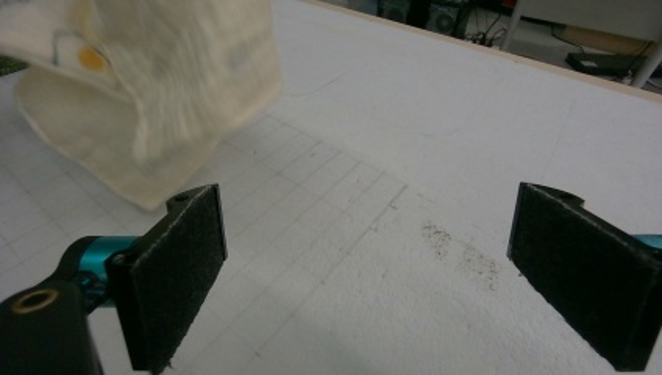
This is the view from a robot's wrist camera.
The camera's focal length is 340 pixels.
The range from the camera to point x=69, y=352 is 4.5 centimeters.
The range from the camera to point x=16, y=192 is 22.5 centimeters.
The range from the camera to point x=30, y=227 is 20.5 centimeters.
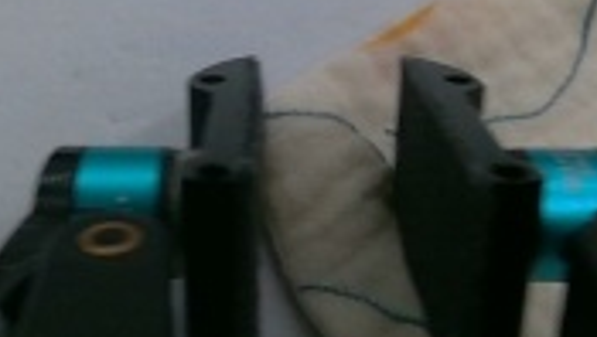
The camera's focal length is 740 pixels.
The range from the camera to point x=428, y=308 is 8.7 centimeters.
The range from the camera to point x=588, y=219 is 7.7 centimeters.
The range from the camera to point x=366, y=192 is 9.8 centimeters.
